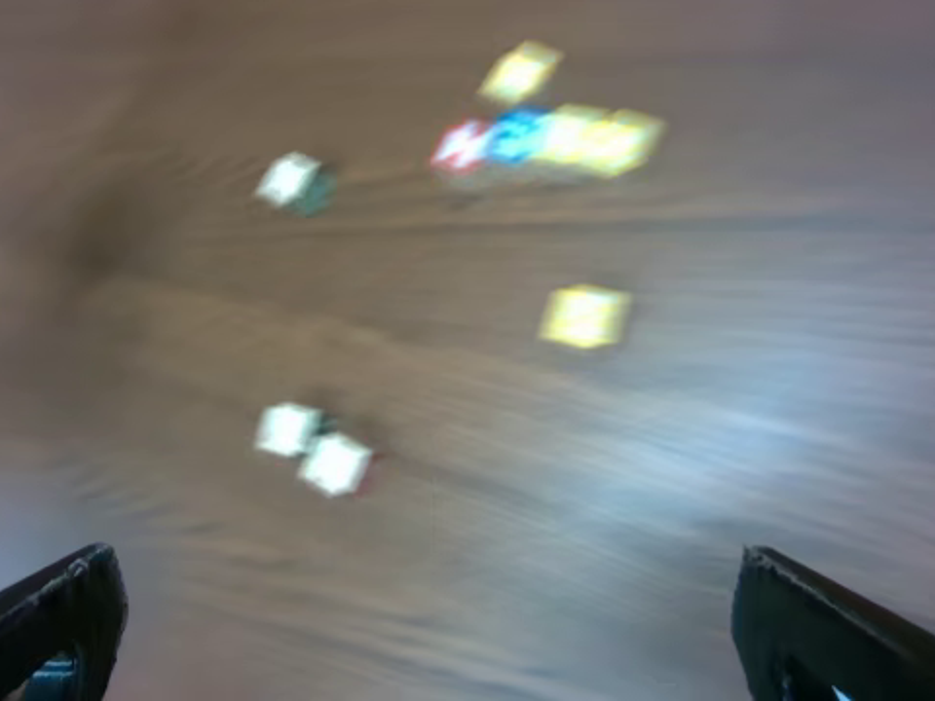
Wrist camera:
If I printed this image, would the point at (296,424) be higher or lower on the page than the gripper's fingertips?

The point at (296,424) is higher in the image.

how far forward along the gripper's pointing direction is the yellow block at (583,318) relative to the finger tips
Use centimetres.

Close to 25.3 centimetres.

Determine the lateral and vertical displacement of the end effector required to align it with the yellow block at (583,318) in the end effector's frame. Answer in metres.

Go 0.085 metres to the right and 0.059 metres down.

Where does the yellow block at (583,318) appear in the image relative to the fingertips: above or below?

The yellow block at (583,318) appears above the fingertips in the image.

